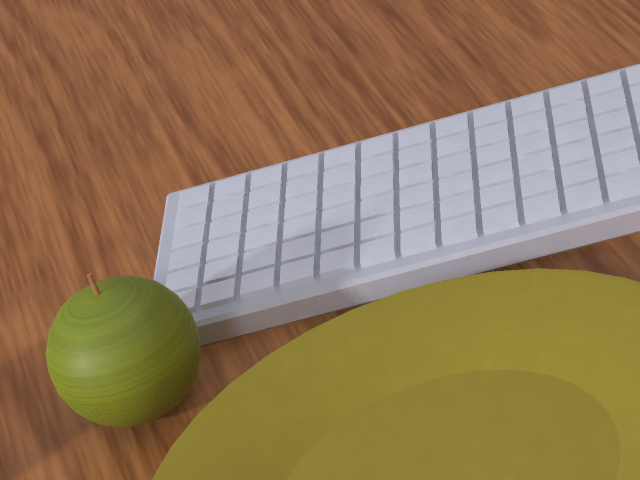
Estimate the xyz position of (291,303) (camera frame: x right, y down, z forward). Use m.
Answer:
(-0.013, 0.028, 0.947)

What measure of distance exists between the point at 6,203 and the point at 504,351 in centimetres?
37.7

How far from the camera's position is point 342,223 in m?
0.98

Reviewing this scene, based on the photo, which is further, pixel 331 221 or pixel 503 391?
pixel 331 221

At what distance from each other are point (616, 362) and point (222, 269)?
8.65 inches

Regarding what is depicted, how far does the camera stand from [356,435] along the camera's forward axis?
2.823 ft

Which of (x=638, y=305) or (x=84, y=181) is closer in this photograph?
(x=638, y=305)

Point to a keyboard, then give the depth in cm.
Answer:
(407, 208), 97.5 cm

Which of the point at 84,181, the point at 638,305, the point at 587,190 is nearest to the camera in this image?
the point at 638,305

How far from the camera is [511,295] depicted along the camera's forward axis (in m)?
0.89

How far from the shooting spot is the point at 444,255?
934 mm

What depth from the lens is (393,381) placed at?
2.890 ft

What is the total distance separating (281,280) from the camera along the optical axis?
3.134 ft

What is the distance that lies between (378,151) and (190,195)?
0.10 metres

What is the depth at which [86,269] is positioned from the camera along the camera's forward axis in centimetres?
105.8

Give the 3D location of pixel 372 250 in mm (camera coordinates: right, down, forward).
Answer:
(24, 5, 952)

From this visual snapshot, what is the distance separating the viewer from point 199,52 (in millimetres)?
1233

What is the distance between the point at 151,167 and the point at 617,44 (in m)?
0.25
